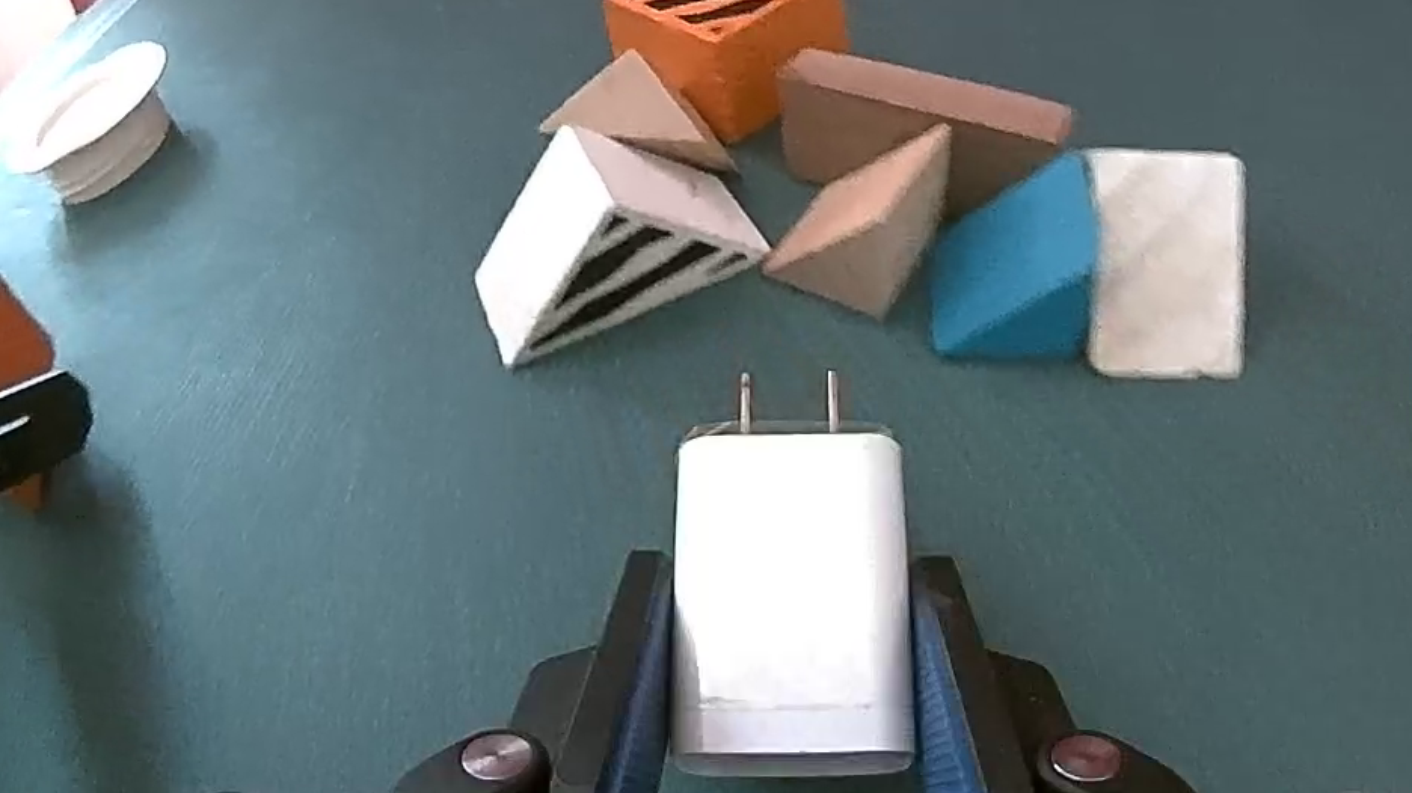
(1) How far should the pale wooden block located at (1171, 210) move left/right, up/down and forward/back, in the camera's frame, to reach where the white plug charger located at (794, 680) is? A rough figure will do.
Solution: 3 in left, 2 in down, 2 in back
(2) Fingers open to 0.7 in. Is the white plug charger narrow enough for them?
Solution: no
